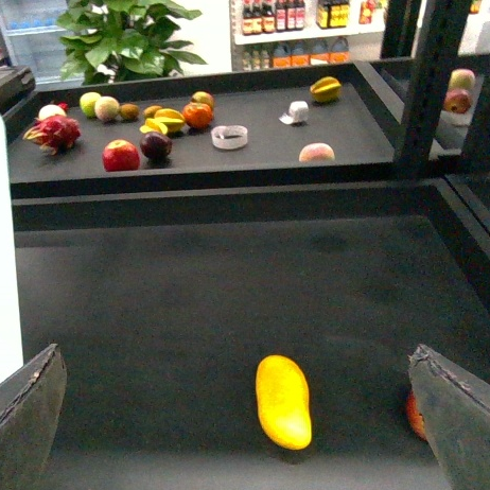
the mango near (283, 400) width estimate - 6.2 cm
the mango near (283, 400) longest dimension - 11.8 cm
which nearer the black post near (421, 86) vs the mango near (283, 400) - the mango
